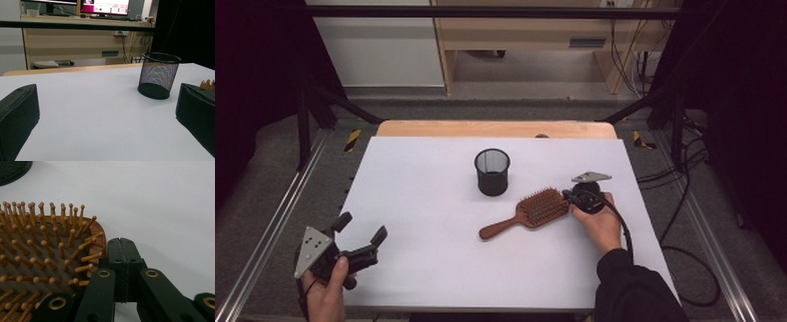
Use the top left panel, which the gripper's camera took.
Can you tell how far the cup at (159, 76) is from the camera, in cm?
About 34.3cm from the camera.
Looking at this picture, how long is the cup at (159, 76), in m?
Around 0.125m, longest side.
